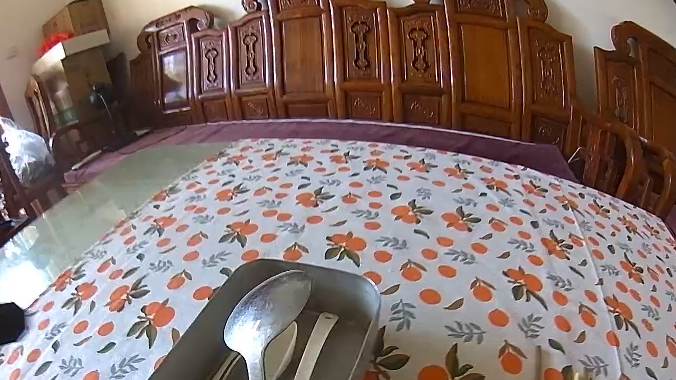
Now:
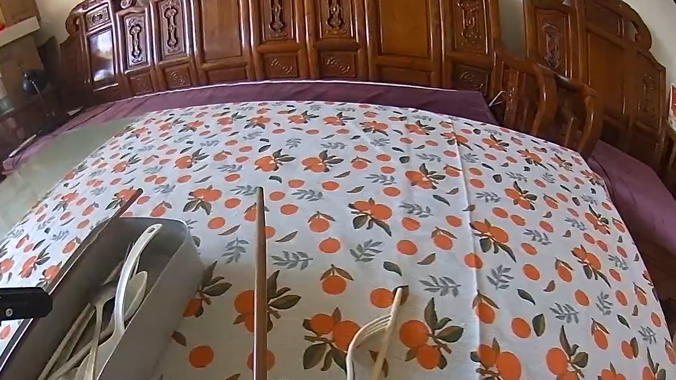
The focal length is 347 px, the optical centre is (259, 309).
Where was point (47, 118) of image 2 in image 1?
[113, 135]
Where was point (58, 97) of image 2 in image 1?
[124, 115]
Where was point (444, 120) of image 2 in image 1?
[552, 181]
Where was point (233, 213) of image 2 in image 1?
[388, 268]
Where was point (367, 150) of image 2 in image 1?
[499, 210]
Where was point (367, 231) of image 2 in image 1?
[527, 303]
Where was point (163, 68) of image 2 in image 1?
[240, 96]
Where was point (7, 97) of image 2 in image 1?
[72, 108]
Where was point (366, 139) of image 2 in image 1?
[493, 197]
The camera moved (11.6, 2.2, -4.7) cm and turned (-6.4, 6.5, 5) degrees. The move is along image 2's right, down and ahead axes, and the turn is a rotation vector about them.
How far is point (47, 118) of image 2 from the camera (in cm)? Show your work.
Same point in image 1: (113, 135)
Lens distortion: too large to triangulate
Estimated depth ≈ 140.9 cm
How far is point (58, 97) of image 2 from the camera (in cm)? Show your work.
Same point in image 1: (124, 115)
Lens distortion: too large to triangulate
Estimated depth ≈ 143.2 cm
